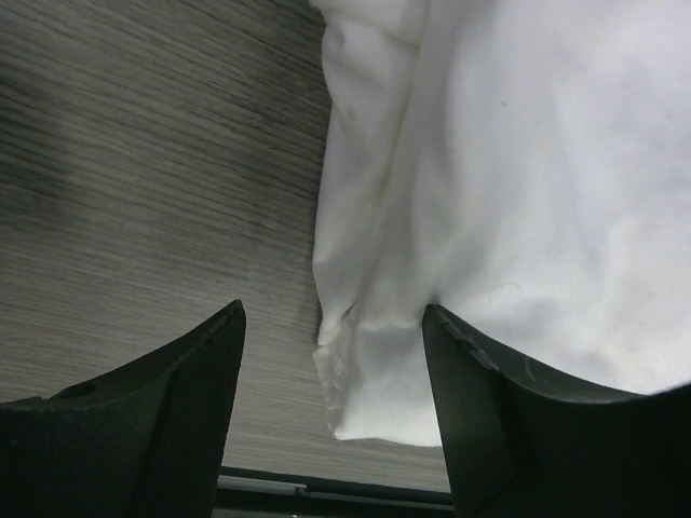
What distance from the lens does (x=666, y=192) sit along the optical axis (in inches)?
5.10

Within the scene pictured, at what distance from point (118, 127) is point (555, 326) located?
15.7cm

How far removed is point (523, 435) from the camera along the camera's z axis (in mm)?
71

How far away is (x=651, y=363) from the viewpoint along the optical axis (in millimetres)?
157

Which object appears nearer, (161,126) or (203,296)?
(161,126)

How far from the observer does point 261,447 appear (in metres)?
0.22

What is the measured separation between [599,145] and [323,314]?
109 mm

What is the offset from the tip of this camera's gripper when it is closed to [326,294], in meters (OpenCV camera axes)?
(-0.004, -0.006, 0.012)

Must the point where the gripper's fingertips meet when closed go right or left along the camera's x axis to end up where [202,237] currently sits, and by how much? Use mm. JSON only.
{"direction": "left", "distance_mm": 48}

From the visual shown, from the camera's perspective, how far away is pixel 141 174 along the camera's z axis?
136mm

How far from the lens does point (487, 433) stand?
0.288 feet

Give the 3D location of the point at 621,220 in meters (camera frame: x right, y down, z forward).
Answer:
(0.087, -0.013, 0.133)

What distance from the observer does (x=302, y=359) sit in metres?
0.19

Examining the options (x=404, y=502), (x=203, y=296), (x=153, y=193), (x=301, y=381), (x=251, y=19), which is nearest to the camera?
(x=251, y=19)

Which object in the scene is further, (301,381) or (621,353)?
(301,381)

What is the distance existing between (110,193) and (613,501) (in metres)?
0.15

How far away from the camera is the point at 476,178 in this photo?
0.12 meters

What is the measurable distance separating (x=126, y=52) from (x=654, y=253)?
6.83 inches

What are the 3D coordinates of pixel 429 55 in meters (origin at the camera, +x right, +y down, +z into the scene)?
(0.022, -0.054, 0.110)

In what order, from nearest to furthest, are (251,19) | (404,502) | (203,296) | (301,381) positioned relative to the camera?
(251,19) < (203,296) < (301,381) < (404,502)

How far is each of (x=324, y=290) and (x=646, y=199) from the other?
0.11 m

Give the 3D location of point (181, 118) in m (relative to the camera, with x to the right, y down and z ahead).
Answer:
(-0.050, -0.044, 0.129)

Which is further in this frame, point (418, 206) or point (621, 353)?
point (621, 353)

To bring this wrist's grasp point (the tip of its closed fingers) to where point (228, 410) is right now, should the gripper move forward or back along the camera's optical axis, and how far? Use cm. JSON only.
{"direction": "back", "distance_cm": 2.2}

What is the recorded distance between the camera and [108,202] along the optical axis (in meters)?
0.14

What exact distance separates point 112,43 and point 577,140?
0.438 ft

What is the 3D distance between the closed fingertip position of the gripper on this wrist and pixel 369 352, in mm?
20
